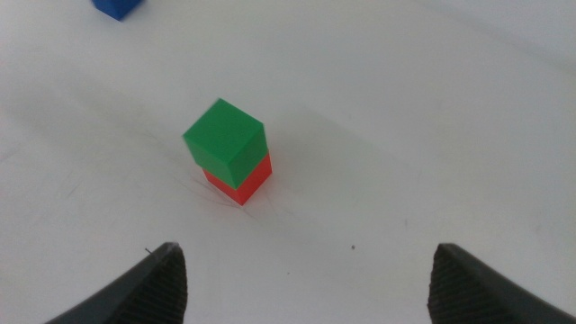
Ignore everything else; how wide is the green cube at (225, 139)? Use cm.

6.8cm, roughly.

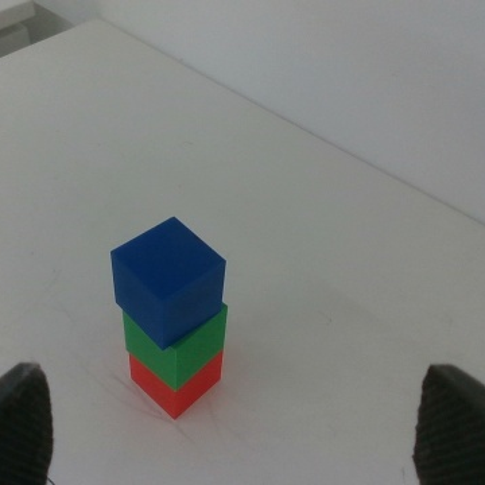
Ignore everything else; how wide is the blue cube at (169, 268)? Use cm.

7.1cm, roughly.

